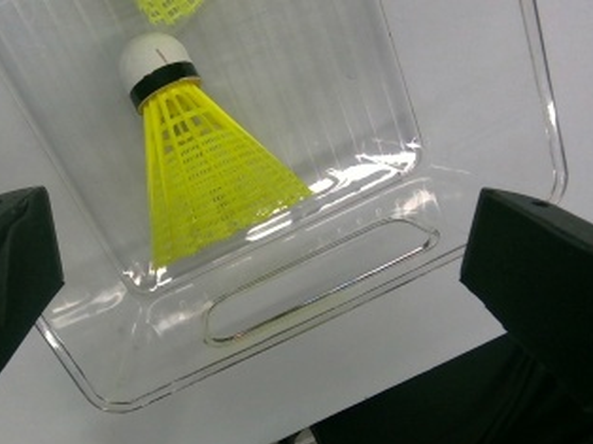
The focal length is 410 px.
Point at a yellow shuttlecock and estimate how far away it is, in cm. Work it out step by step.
Position in the image: (220, 184)
Edges: (141, 36), (234, 232)
Apparent span = sqrt((234 - 141)^2 + (232 - 36)^2) = 217 px
Real span: about 7.5 cm
Distance = focal length * real span / apparent span = 410 * 7.5 / 217 = 14.2 cm
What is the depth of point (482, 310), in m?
0.227
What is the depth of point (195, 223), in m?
0.145
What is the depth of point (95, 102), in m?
0.168
